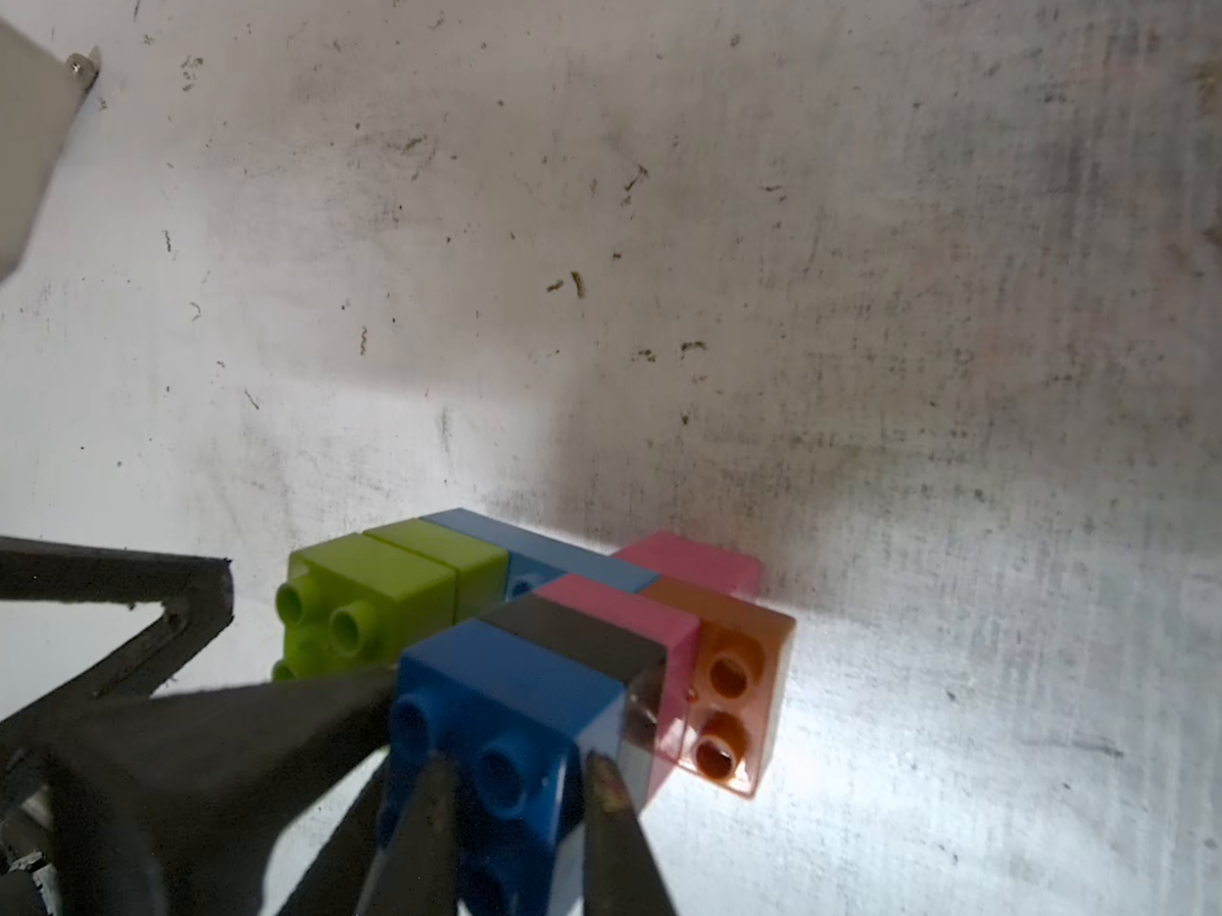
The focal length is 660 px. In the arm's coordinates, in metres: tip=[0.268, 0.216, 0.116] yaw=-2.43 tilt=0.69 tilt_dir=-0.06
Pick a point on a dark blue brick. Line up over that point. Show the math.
Dark blue brick: at (513, 699)
Going straight down, the gripper lands at: (527, 802)
Offset right in the image ≈ -0.002 m
Offset up in the image ≈ 0.013 m
Image right, in the arm's axes = (cos(yaw), sin(yaw)) = (cos(-2.43), sin(-2.43)) = (-0.757, -0.653)
Image up, in the arm's axes = (-sin(yaw), cos(yaw)) = (0.653, -0.757)
Move = offset right × image right + offset up × image up = -0.002 × (-0.757, -0.653) + 0.013 × (0.653, -0.757) = (0.010, -0.009) m
New position = tip + move = (0.268, 0.216) + (0.010, -0.009) = (0.278, 0.207) m
Length of the move = √(0.010² + (-0.009)²) = 0.013 m
Lined up before the move (within 0.02 m)? 0.013 < 0.02, so yes
